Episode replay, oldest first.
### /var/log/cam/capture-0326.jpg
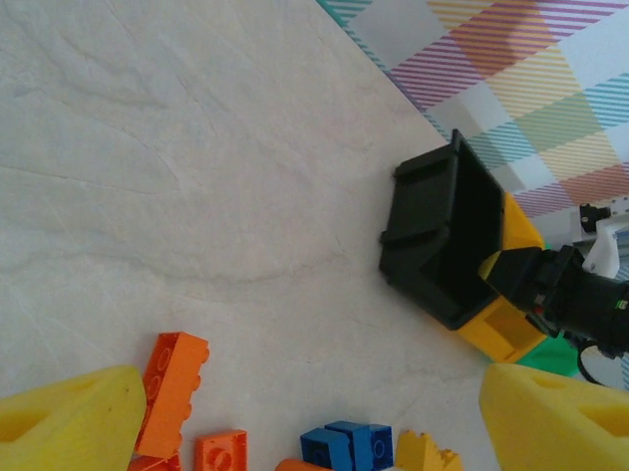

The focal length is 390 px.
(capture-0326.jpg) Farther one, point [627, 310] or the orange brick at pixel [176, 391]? point [627, 310]
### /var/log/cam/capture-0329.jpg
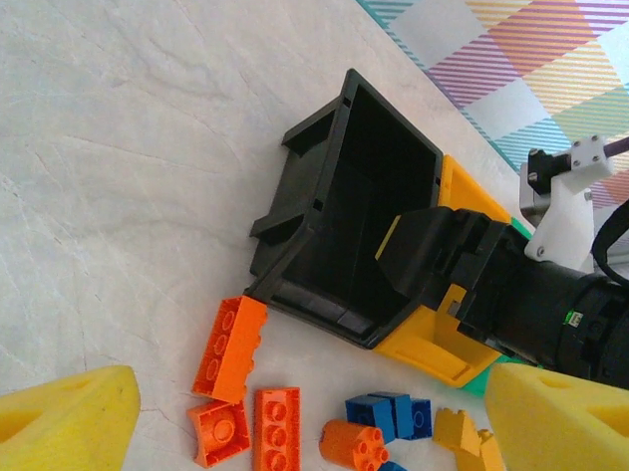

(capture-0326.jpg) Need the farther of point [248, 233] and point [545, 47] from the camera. point [545, 47]
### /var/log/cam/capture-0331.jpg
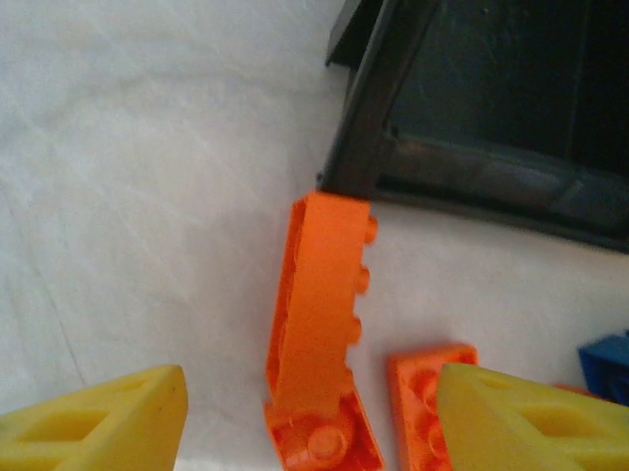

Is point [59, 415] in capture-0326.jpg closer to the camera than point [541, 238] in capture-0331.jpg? Yep.
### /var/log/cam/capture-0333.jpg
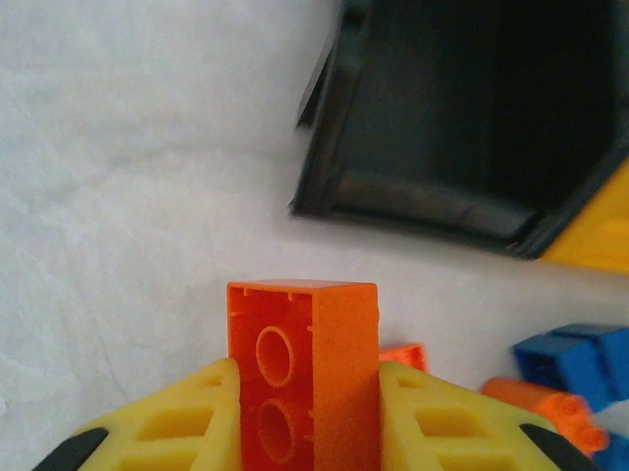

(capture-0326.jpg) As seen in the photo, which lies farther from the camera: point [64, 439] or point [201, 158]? point [201, 158]
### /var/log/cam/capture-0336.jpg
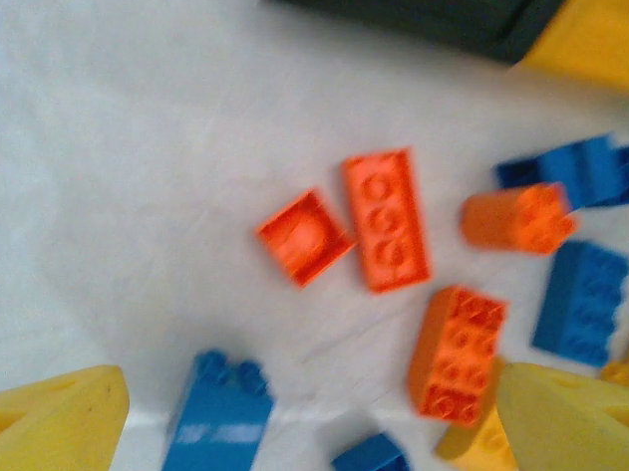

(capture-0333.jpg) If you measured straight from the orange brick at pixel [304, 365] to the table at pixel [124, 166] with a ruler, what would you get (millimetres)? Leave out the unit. 142
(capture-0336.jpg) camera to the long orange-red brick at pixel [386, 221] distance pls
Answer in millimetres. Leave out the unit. 186
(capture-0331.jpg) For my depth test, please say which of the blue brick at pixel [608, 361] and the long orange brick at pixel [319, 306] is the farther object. blue brick
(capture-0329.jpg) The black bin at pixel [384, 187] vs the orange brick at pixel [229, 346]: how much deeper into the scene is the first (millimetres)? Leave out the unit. 149
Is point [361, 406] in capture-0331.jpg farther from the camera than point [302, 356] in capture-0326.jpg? Nope.
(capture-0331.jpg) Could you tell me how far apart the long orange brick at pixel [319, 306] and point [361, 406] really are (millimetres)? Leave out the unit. 43
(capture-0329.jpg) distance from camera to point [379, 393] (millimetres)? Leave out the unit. 335
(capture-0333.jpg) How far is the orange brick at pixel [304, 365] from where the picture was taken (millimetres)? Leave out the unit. 81
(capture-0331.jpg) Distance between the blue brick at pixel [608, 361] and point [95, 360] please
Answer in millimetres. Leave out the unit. 193
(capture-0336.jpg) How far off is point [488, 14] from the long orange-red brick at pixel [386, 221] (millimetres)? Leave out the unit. 96
